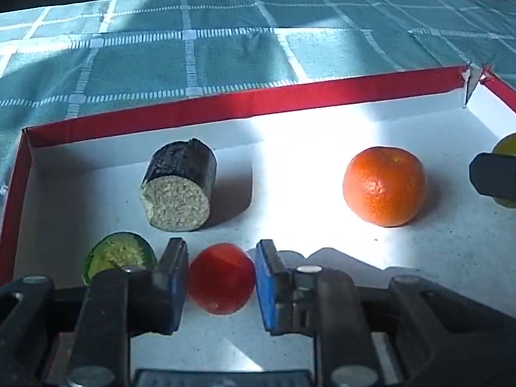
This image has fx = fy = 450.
**What's the red tomato's width?**
0.023 metres

**Which object lies further away from the lens, the green chunk at pixel (123, 248) or the red tomato?
A) the red tomato
B) the green chunk**
B)

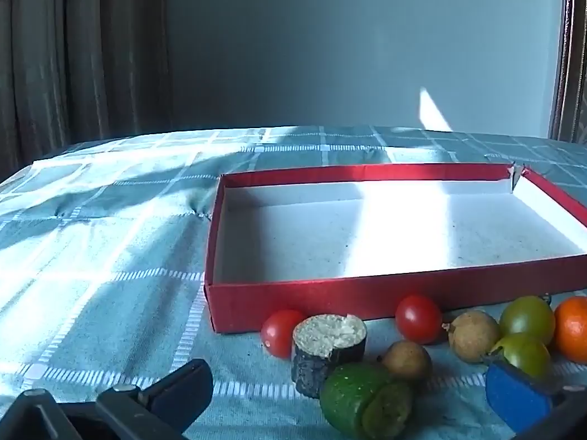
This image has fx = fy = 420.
**What's the green cut fruit at pixel (368, 405)'s width?
A) 0.020 metres
B) 0.038 metres
C) 0.072 metres
D) 0.011 metres**
B)

**Which object lies further away from the lens, the green cut fruit at pixel (368, 405) or the orange at pixel (585, 337)?
A) the green cut fruit
B) the orange**
B)

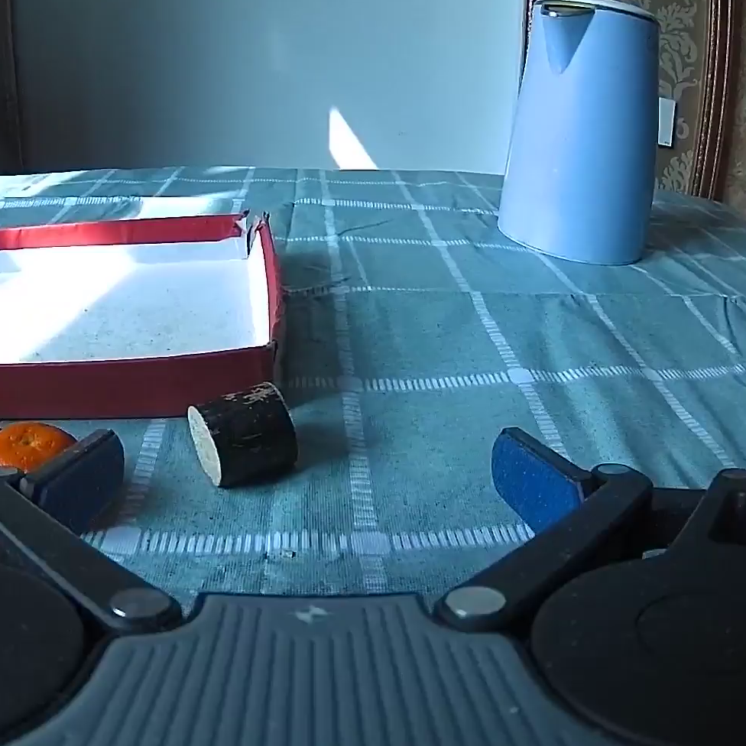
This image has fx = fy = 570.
**What's the dark cut cylinder at pixel (244, 438)'s width?
A) 0.039 metres
B) 0.018 metres**
A)

**Which object lies further away from the lens, the blue kettle or the dark cut cylinder at pixel (244, 438)?
A) the dark cut cylinder
B) the blue kettle**
B)

